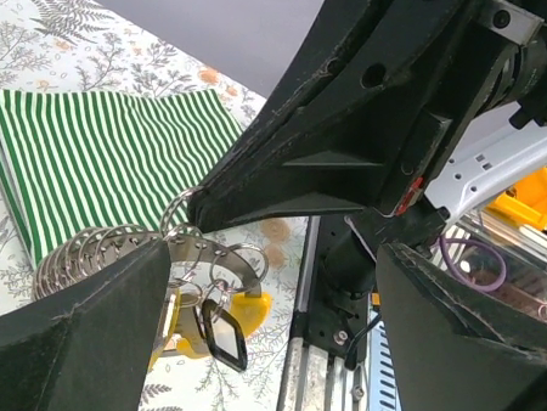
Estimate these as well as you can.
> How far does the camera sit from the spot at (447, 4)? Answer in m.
0.147
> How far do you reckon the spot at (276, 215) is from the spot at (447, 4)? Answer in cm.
9.5
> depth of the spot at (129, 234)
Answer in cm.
17.2
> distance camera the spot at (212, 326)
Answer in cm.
17.7
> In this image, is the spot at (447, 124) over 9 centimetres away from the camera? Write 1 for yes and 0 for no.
1
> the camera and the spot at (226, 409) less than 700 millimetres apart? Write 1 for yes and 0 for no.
1
